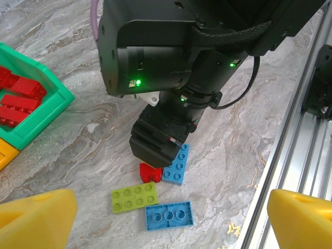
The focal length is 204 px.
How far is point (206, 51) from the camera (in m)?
0.163
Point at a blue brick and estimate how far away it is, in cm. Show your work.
Pixel: (168, 215)
Opposite edges: (146, 218), (191, 213)
Size in pixels = sqrt((191 - 146)^2 + (218 - 213)^2) = 45 px
Real size ≈ 6.3 cm
Depth = focal length * real size / size in pixels = 204 * 6.3 / 45 = 28.6 cm
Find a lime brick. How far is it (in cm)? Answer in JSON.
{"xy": [135, 197], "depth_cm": 29.0}
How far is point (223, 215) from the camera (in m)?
0.297
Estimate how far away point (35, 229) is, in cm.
6.8
